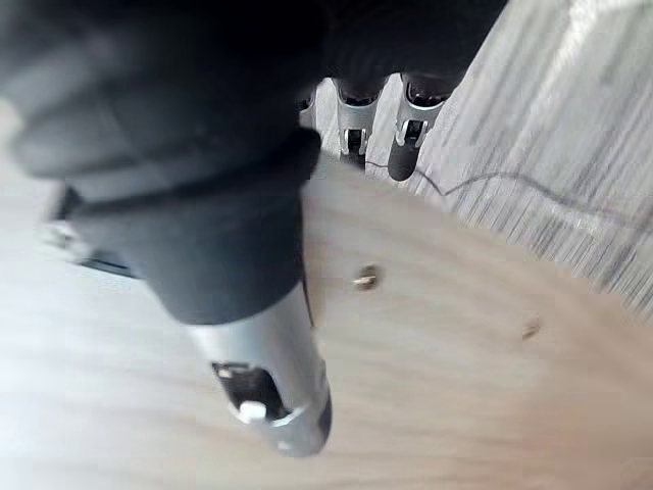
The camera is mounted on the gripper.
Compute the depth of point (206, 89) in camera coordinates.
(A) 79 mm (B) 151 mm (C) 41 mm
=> (C)
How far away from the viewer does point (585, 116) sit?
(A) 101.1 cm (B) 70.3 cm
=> (B)
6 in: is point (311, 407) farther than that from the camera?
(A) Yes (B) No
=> (B)
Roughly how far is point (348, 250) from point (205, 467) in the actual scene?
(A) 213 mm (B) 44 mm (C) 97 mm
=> (C)
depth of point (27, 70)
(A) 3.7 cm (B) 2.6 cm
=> (A)
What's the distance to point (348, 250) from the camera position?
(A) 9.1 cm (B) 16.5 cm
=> (A)
